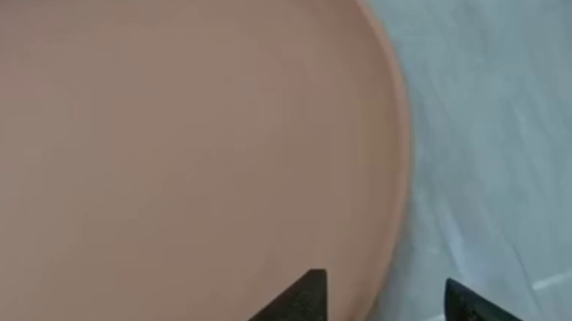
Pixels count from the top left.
[INFO] wrist-cam TCP alignment to the plate at [120, 156]: 84 mm to the left, 13 mm up
[INFO] range to the plate at [120, 156]: 166 mm
